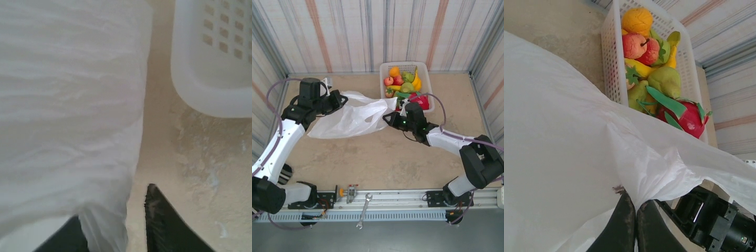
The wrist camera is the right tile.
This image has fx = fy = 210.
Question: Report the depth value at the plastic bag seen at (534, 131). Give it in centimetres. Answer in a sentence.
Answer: The plastic bag seen at (534, 131) sits 26.0 cm from the camera.

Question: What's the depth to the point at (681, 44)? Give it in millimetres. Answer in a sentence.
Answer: From the lens, the point at (681, 44) is about 548 mm away.

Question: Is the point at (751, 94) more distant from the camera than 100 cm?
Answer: no

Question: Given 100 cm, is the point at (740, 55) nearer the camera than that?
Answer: yes

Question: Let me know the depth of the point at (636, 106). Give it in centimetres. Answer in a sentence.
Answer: The distance from the camera to the point at (636, 106) is 41.3 cm.

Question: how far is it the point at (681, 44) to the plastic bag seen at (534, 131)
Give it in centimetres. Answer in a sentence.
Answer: Going straight from the point at (681, 44) to the plastic bag seen at (534, 131) covers 44.9 cm.

